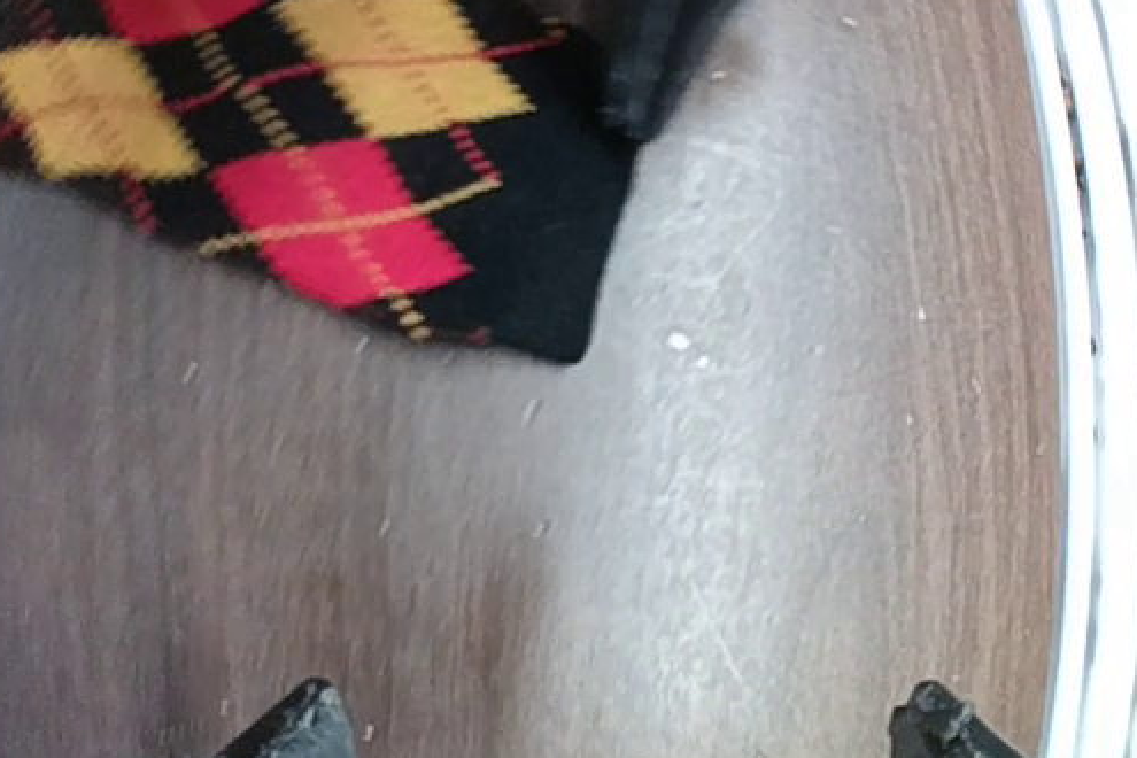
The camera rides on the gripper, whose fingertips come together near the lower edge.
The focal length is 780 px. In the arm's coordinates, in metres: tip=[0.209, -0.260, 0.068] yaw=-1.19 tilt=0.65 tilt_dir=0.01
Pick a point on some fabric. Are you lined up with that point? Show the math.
Fabric: at (306, 106)
Spot straight below the gripper: (540, 635)
Gap right in the image ~ -0.054 m
Gap up in the image ~ 0.109 m
Image right, in the arm's axes = (cos(yaw), sin(yaw)) = (cos(-1.19), sin(-1.19)) = (0.372, -0.928)
Image up, in the arm's axes = (-sin(yaw), cos(yaw)) = (0.928, 0.372)
Move = gap right * image right + gap up * image up = -0.054 * (0.372, -0.928) + 0.109 * (0.928, 0.372) = (0.081, 0.091) m
New position = tip + move = (0.209, -0.260) + (0.081, 0.091) = (0.290, -0.169) m
Distance to move = sqrt(0.081**2 + 0.091**2) = 0.122 m
Lined up (within 0.02 m)? 0.122 >= 0.02, so no
